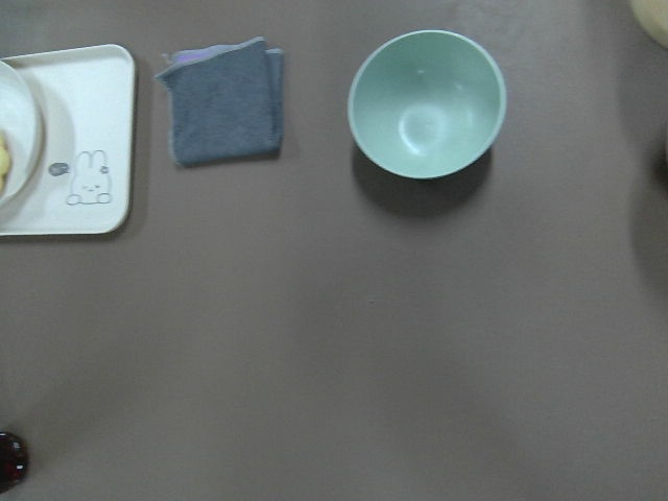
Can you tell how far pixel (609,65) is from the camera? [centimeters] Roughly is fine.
44 centimeters.
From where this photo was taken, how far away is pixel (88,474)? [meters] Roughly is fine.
0.52 meters.
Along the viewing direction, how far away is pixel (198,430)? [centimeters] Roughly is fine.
50 centimeters.
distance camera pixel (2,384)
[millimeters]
558 millimeters.
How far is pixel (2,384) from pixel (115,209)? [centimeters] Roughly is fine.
25 centimeters.
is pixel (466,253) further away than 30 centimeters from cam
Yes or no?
Yes.
